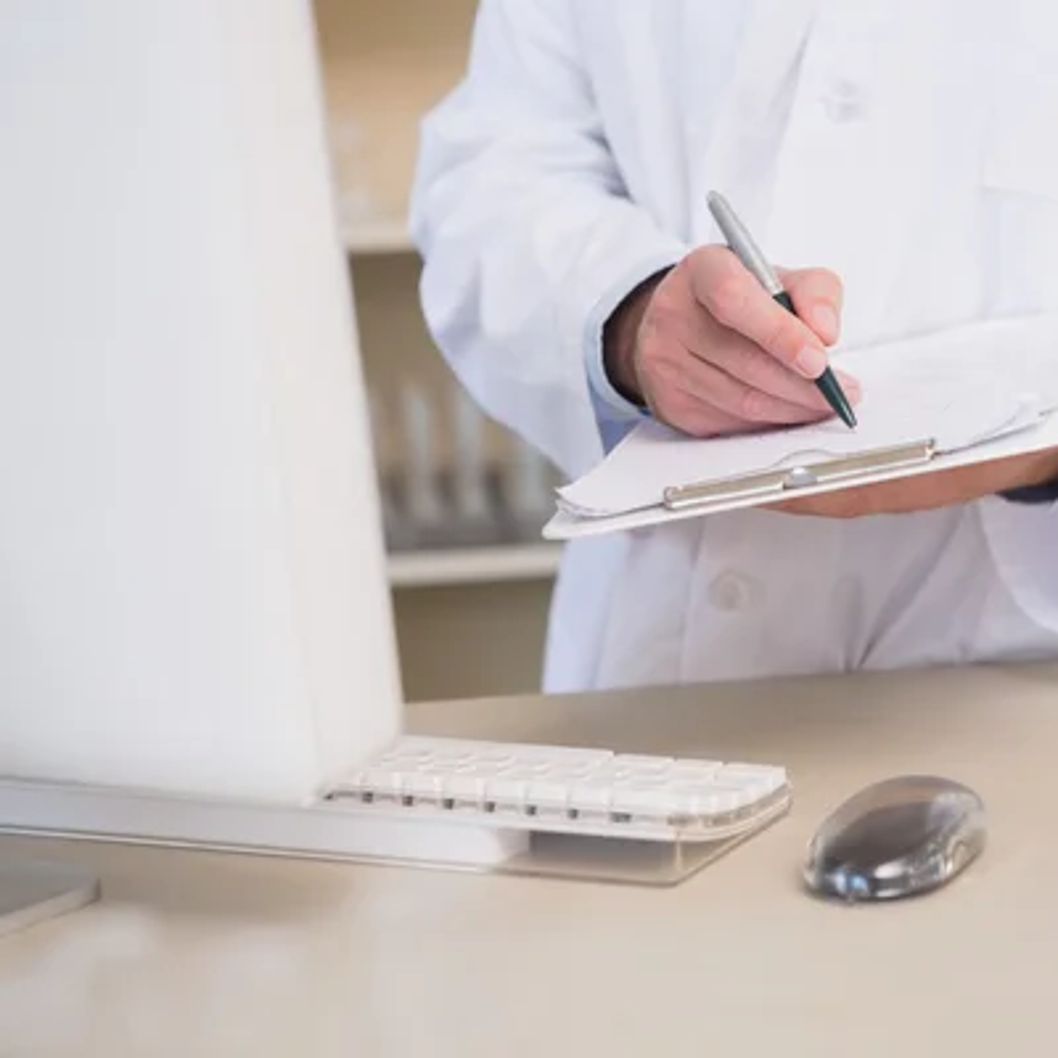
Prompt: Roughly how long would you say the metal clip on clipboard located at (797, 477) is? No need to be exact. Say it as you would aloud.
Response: eleven centimetres

